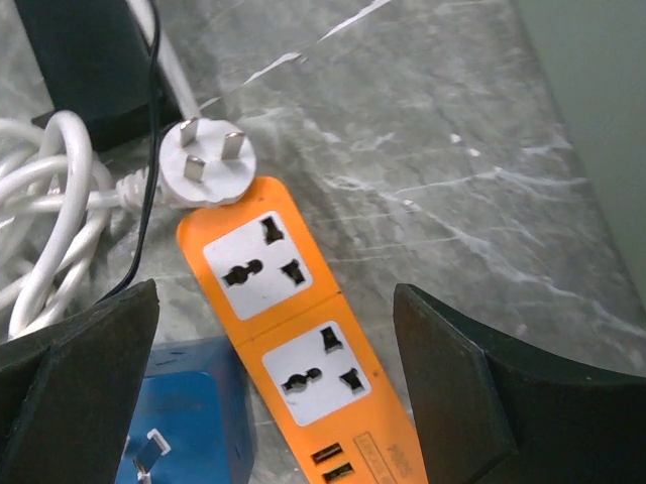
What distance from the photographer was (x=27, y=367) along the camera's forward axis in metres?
0.076

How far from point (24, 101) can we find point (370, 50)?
16.3cm

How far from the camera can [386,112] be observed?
7.90 inches

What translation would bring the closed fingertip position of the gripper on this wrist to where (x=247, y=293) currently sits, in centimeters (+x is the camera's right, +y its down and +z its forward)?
(-1.4, 0.3, 2.4)

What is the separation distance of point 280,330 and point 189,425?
48mm

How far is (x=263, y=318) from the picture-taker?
6.80 inches

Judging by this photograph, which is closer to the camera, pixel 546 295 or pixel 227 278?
pixel 227 278

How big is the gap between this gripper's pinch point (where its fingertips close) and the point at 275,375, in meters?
0.044

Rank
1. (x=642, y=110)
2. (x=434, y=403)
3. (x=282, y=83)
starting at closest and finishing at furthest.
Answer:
(x=434, y=403) → (x=642, y=110) → (x=282, y=83)

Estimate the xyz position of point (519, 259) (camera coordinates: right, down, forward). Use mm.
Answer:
(90, 8, 207)

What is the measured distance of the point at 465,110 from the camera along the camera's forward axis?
20.2 cm

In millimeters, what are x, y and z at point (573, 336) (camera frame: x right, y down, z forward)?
(116, 44, 210)

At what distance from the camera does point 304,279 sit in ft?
0.566

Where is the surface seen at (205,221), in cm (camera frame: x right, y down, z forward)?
(-4.7, -0.8, 17.0)

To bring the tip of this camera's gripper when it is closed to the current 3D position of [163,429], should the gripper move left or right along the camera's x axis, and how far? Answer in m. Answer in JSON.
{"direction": "left", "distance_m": 0.039}

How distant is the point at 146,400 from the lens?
14.8cm

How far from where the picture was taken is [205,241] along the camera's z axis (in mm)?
171

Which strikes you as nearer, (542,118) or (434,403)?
(434,403)

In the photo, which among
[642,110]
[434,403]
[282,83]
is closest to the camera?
[434,403]

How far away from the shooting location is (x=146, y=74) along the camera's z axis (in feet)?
0.549

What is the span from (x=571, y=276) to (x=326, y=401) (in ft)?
0.415

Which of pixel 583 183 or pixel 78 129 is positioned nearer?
pixel 78 129

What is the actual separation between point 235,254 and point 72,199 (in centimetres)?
6.2

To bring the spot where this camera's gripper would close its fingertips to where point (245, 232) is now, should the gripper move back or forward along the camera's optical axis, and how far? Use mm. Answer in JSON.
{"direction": "forward", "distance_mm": 22}

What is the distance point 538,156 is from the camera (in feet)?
0.669

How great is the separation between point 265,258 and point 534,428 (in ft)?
0.394

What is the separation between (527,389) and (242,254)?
0.399 feet
